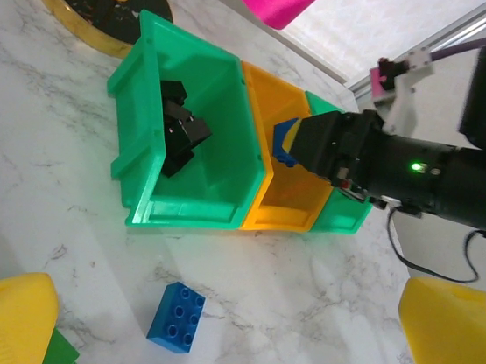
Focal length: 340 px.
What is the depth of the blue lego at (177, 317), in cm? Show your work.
Real size ≈ 4.9 cm
Opposite edges: (166, 348), (189, 289)
Size in pixels = √((189 - 166)² + (348 - 289)²) = 63 px
Distance from the camera = focal length × real size / size in pixels = 340 × 4.9 / 63 = 26.4 cm
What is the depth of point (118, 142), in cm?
32.4
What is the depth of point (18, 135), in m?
0.265
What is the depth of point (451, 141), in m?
0.695
